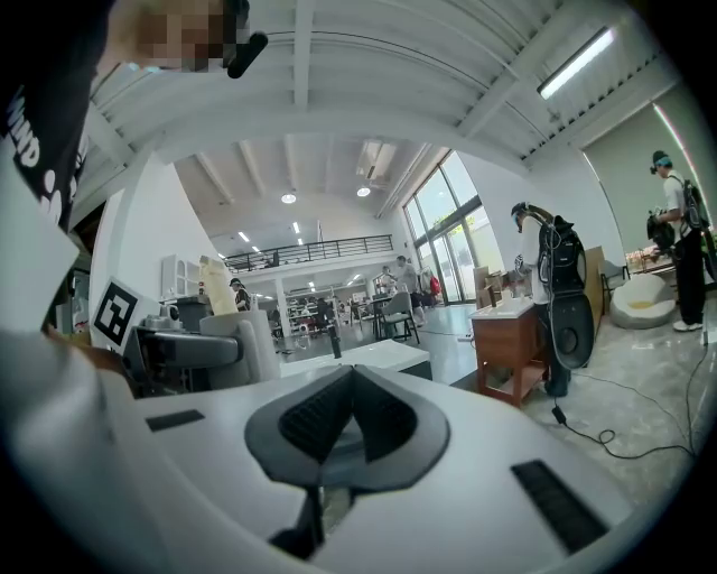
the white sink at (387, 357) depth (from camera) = 0.7 m
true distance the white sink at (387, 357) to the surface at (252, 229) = 8.0 m
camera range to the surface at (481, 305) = 3.2 m
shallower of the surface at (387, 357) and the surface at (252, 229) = the surface at (387, 357)
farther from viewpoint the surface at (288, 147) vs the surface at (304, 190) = the surface at (304, 190)
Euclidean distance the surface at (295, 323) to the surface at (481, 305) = 6.2 m
